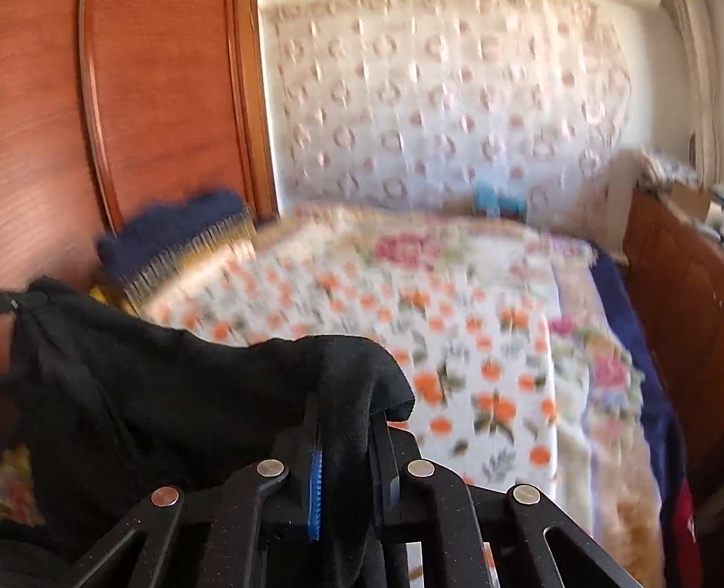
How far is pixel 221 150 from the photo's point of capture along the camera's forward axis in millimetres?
1231

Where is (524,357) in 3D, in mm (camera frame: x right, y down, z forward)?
(161, 61, 312)

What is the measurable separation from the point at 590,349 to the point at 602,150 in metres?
1.432

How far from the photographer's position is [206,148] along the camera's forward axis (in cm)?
114.7

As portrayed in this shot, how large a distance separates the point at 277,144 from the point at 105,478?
2368 millimetres

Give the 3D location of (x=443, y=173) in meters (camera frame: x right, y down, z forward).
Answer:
(0.484, -0.715, 1.933)

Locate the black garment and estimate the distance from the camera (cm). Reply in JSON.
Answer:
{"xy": [151, 381], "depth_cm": 18.1}

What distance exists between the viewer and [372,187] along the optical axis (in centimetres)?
212.8

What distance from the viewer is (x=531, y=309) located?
15.16 inches

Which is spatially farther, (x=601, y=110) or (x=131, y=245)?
(x=601, y=110)

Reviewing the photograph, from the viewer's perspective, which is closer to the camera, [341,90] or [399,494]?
[399,494]

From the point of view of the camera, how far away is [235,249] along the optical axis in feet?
1.873

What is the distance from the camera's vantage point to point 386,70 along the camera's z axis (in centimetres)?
171.7

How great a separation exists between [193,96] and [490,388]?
1310 millimetres

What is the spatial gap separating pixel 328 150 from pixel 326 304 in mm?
1942

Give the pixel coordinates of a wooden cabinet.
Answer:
(693, 292)

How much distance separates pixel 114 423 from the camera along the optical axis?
16.3 centimetres

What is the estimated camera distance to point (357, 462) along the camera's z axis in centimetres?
8.4

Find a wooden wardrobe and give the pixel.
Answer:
(40, 102)

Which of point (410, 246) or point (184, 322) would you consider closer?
point (184, 322)
